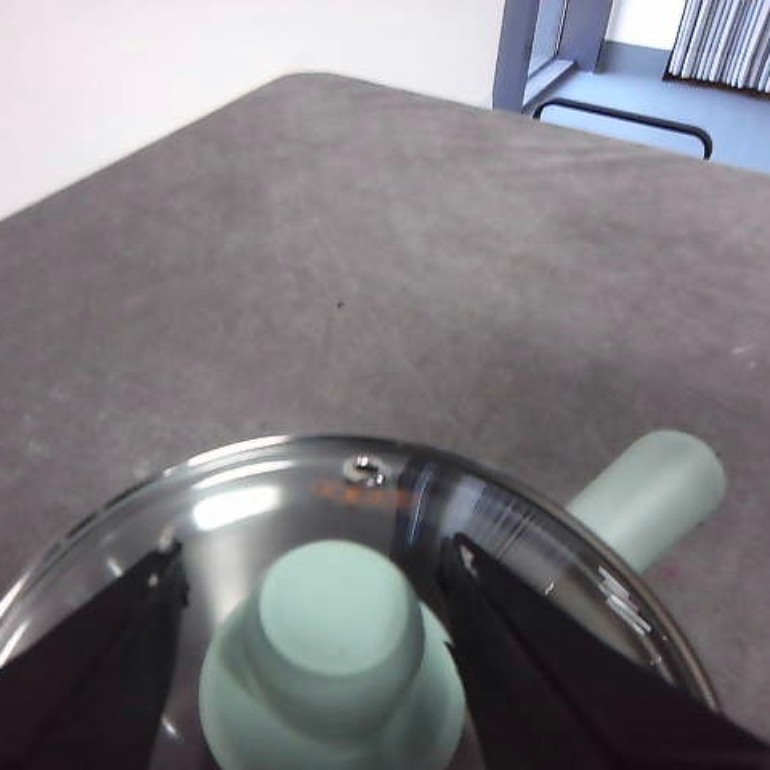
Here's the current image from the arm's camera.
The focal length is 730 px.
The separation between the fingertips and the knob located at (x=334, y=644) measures 1.4cm.
